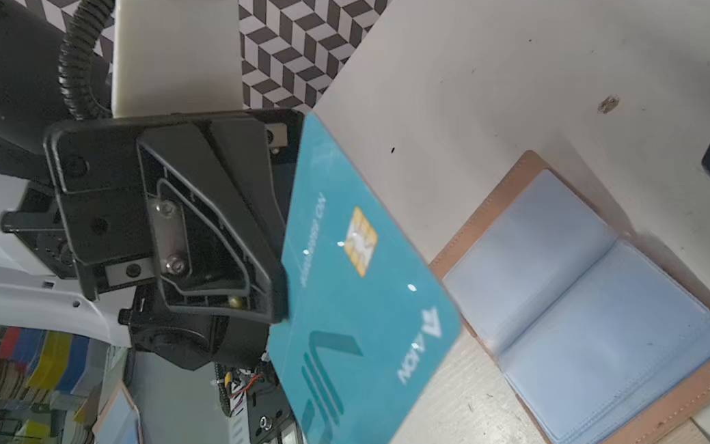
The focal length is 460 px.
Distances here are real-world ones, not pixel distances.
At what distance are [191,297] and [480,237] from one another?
221 millimetres

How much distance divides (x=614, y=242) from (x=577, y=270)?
0.023 meters

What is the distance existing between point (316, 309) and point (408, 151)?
0.320 meters

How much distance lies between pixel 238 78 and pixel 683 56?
9.87 inches

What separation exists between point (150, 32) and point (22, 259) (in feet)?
0.823

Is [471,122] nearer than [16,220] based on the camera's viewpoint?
No

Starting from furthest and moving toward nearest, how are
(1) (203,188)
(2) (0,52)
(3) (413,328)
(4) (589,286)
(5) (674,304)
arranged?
1. (4) (589,286)
2. (5) (674,304)
3. (2) (0,52)
4. (1) (203,188)
5. (3) (413,328)

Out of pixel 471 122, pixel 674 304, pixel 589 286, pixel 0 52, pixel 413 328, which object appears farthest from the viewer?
pixel 471 122

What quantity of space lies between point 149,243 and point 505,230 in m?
0.227

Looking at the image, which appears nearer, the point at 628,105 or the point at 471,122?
the point at 628,105

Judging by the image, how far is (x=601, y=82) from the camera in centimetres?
30.9

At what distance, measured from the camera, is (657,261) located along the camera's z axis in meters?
0.247

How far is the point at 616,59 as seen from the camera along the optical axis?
30.8 centimetres

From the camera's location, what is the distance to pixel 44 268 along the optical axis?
1.093ft

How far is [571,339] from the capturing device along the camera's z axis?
0.840ft

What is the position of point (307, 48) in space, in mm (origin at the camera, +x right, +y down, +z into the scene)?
(-62, -202, 590)

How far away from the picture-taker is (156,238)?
0.169 meters

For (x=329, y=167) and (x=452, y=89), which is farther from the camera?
(x=452, y=89)

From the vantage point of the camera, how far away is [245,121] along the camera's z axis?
17.2 cm

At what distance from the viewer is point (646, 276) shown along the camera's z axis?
24.7 cm

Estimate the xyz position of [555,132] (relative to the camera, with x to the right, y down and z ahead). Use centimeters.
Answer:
(13.0, -5.4, 31.9)

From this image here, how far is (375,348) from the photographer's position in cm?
8.9

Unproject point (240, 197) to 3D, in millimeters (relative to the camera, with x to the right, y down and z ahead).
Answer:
(-37, -7, 144)
